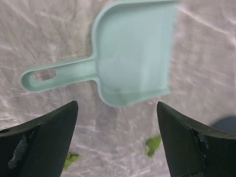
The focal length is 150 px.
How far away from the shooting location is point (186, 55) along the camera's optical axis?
0.244 m

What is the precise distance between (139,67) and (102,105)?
0.282ft

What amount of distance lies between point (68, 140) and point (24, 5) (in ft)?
0.482

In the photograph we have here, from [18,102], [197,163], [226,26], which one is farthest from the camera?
[226,26]

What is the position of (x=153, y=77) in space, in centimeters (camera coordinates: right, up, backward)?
(5.9, 1.8, -24.7)

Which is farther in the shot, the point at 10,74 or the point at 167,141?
the point at 10,74

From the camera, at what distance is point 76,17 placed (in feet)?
0.576

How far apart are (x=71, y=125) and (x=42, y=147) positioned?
4.7 cm

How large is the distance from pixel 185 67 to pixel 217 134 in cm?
20.7

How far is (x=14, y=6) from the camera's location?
0.156 m

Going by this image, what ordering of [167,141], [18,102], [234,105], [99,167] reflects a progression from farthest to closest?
[234,105] → [99,167] → [18,102] → [167,141]

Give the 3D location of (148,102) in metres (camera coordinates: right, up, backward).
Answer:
(0.055, -0.025, -0.270)

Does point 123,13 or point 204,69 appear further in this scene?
point 204,69

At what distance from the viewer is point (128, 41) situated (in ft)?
0.675

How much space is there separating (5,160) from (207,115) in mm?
382

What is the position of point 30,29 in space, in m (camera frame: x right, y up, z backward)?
(-0.099, 0.067, -0.169)

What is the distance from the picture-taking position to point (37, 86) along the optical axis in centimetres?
16.6

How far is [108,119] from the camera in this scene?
0.264 metres

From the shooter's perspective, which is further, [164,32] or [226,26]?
[226,26]

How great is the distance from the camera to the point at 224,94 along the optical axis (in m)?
0.323

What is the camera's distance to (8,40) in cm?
16.9

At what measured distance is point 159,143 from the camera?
12.64 inches

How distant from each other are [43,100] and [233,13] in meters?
0.323
